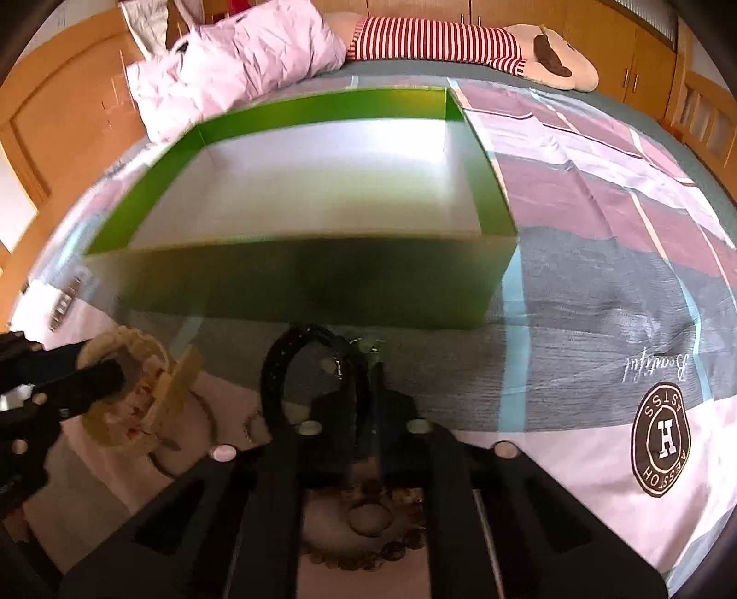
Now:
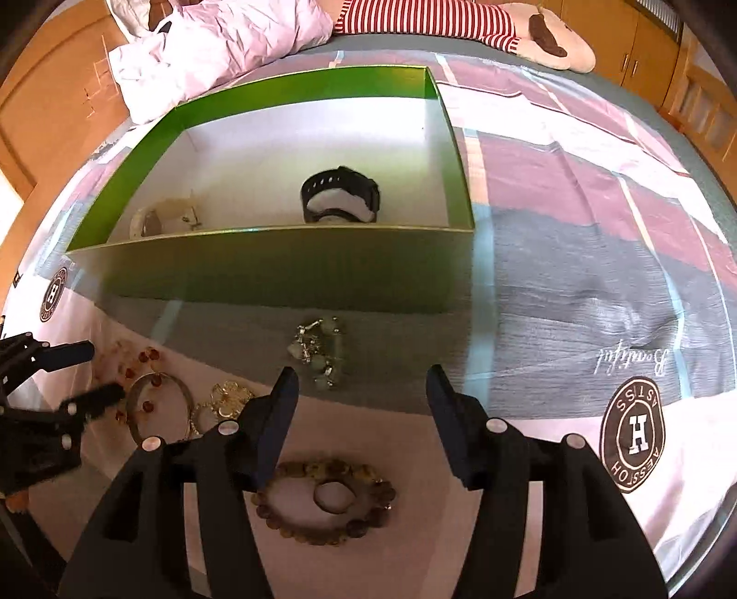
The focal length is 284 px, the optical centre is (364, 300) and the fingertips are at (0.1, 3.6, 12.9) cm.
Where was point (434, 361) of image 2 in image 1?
[471, 377]
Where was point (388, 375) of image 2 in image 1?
[426, 392]
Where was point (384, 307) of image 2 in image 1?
[419, 323]
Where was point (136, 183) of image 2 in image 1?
[156, 195]
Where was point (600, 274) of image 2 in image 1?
[621, 285]
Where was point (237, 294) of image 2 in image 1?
[265, 309]
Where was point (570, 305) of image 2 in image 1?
[596, 316]
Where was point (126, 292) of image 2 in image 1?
[143, 306]
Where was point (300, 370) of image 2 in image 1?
[333, 386]
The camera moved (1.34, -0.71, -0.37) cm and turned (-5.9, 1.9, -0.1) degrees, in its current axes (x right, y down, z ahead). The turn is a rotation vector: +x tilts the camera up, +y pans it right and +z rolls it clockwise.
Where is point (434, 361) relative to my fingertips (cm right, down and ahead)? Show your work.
In image 1: (471, 377)
Lens distortion: too large to triangulate
Estimated depth: about 14.4 cm
Right of the camera: about 3.7 cm
Down from the camera: about 3.2 cm
From the fingertips = (right, down, depth) - fingertips = (3.7, 3.2, 14.4) - (0.1, 3.6, 12.9) = (3.6, -0.4, 1.5) cm
Would closing now pinch that exact spot? no
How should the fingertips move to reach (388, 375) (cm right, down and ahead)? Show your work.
In image 1: (426, 392)
Lens distortion: small
Without the rotation = (426, 392) rotated by (5.9, -1.9, 0.1) degrees = (415, 360)
Disparity in x = 415 - 388 = 27 px
Pixels from centre = 415 - 364 = 51 px
Depth = (focal length * move right - pixels from centre * move ahead) / disparity = (284 * 1.34 - 51 * (-0.37)) / 27 = (380.56 - (-18.87)) / 27 = 399.43 / 27 = 14.8 cm
Right of the camera = (x - centre x) * depth / focal length = (388 - 364) * 14.8 / 284 = 1.3 cm
Down from the camera = (y - centre y) * depth / focal length = (375 - 300) * 14.8 / 284 = 3.9 cm
From the fingertips = (right, down, depth) - fingertips = (1.3, 3.9, 14.8) - (0.1, 3.6, 12.9) = (1.2, 0.3, 1.9) cm
Would closing now pinch that exact spot? no
